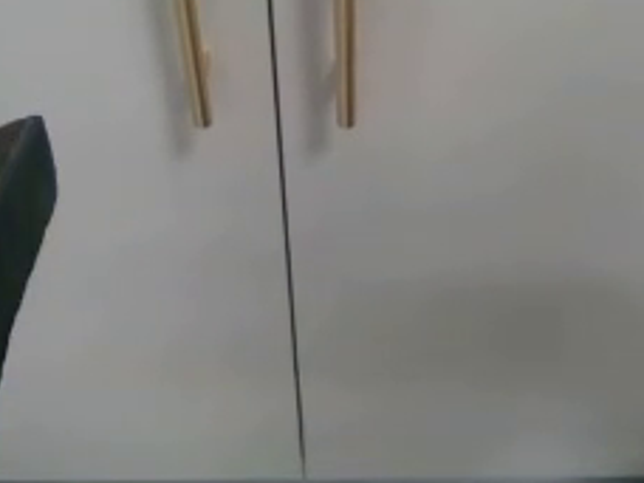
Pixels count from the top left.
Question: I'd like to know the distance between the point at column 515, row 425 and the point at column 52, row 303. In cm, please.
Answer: Roughly 41.1 cm

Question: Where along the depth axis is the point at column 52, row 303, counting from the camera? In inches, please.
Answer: Roughly 27.0 in

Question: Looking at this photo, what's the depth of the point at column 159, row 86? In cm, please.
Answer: Roughly 53.6 cm

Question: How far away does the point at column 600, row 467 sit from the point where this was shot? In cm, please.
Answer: Roughly 88.6 cm

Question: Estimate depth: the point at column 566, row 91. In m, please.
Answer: Roughly 0.542 m

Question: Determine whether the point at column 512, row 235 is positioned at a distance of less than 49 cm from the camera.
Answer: No

